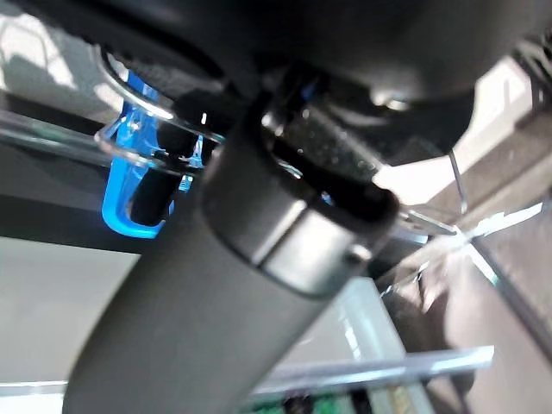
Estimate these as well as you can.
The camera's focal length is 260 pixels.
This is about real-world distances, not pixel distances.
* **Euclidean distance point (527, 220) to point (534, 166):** 9.1 inches.
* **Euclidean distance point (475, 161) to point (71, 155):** 43.5 inches.
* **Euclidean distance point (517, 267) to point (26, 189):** 52.9 inches.
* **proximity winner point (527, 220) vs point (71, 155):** Point (71, 155).
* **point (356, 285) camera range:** 40.0 inches.
